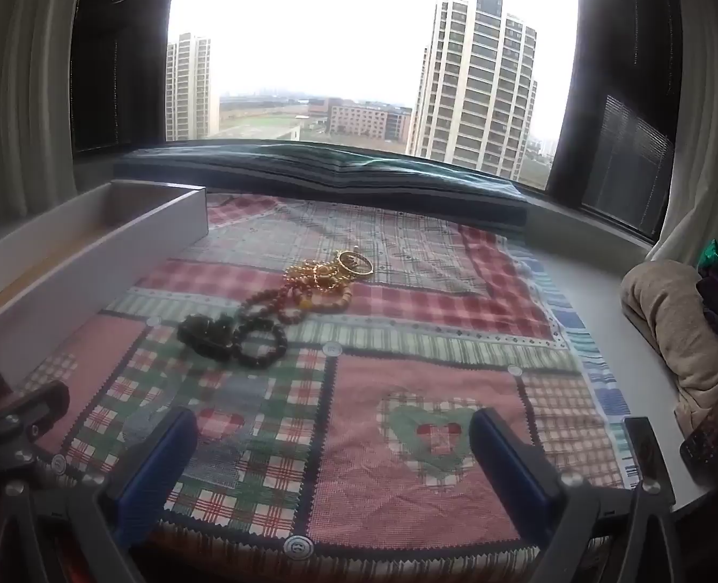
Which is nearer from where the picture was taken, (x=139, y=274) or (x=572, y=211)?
(x=139, y=274)

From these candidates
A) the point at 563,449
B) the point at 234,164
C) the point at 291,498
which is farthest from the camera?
the point at 234,164

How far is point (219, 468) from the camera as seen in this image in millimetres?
235

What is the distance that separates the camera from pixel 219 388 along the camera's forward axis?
309mm

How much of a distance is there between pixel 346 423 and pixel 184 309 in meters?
0.267

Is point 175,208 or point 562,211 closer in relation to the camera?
point 175,208

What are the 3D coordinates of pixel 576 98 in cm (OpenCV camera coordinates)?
(66.0, -58.1, 69.6)

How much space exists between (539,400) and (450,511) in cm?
20.1

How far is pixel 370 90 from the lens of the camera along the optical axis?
2.629ft

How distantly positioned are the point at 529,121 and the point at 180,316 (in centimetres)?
101.8

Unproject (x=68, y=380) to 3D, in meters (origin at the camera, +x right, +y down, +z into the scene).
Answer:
(-0.333, 0.098, 0.260)

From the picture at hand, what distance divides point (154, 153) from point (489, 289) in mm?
923

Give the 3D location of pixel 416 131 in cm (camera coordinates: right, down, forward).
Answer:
(17.1, -45.6, 85.4)

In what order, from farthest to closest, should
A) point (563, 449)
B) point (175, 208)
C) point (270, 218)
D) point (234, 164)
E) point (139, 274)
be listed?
point (234, 164) > point (270, 218) > point (175, 208) > point (139, 274) > point (563, 449)

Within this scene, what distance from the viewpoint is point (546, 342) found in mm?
457

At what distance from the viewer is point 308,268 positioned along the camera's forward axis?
0.519 m

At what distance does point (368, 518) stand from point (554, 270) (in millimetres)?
698

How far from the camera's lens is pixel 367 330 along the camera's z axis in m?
0.421

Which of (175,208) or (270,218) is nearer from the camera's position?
(175,208)

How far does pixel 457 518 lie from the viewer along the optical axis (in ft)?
0.736

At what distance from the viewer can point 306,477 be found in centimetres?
24.6

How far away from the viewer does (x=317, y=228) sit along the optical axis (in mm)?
663

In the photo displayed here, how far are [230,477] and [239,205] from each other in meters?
0.639
